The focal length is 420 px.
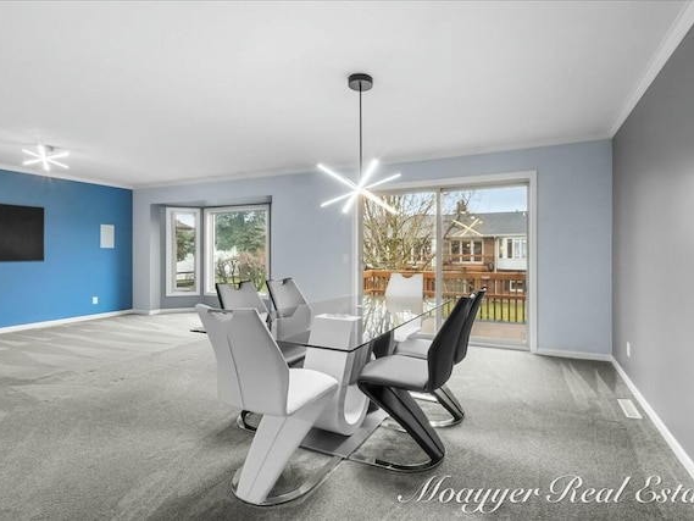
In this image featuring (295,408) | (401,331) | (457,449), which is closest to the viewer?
(295,408)

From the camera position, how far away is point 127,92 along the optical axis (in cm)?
325

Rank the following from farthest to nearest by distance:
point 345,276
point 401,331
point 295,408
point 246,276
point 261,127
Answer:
point 246,276 → point 345,276 → point 261,127 → point 401,331 → point 295,408

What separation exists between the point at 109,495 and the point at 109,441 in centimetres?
65

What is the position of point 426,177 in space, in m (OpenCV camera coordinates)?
(0.99, -1.04, 5.21)

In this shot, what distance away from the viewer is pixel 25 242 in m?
6.04

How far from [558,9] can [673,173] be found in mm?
1162

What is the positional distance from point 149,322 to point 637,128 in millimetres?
6713

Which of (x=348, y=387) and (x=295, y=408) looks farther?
(x=348, y=387)

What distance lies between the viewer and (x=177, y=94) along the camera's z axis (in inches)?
130

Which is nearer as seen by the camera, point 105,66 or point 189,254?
point 105,66

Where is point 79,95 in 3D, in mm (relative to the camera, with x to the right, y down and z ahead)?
(-2104, -1298, 3326)

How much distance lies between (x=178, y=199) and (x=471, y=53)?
19.5 ft

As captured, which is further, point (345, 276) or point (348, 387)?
point (345, 276)

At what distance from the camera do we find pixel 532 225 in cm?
463

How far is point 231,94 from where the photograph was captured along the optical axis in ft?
10.8

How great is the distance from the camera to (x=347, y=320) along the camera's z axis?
2321mm

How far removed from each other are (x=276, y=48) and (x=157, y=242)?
19.7 feet

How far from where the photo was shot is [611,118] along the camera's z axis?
3843 mm

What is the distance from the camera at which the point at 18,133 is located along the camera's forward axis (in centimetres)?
435

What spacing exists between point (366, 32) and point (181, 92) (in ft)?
5.43

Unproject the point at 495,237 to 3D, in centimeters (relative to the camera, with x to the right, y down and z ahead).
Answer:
(178, -28, 497)

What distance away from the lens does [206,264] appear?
819cm
